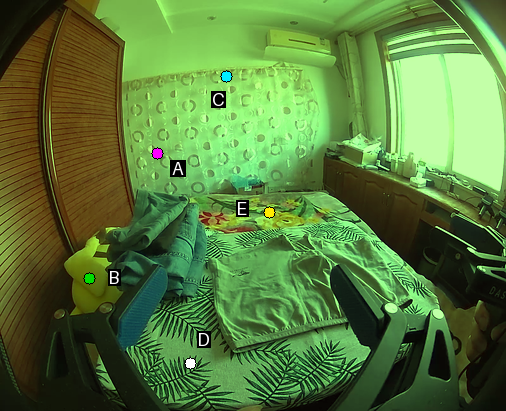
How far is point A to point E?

1.49 meters

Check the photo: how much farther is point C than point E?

0.43 meters

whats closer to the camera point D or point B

Point D

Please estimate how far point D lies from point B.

0.45 meters

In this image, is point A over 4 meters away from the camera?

No

